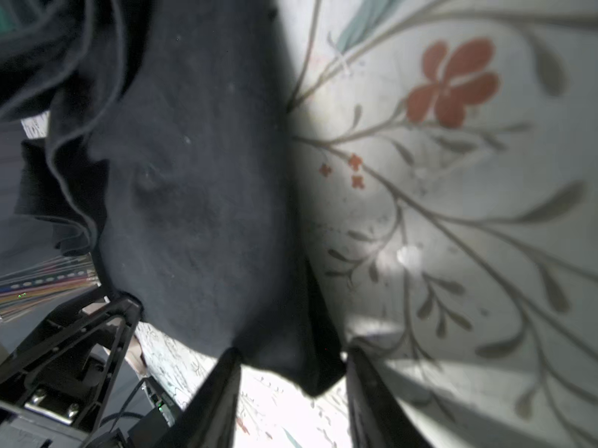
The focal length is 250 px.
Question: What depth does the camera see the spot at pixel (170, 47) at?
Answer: 7.0 centimetres

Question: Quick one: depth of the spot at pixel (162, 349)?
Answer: 33.6 centimetres

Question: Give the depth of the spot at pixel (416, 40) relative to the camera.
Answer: 5.0 centimetres

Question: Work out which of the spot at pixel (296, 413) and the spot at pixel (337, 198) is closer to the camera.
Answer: the spot at pixel (337, 198)

